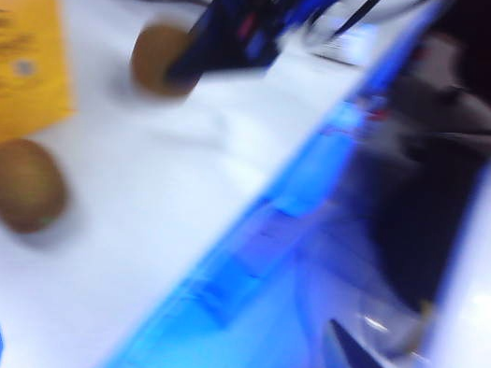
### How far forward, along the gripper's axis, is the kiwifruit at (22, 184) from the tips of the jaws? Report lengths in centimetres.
18.0 centimetres

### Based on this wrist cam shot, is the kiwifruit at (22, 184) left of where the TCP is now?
yes

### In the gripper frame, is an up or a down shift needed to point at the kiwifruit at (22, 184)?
down

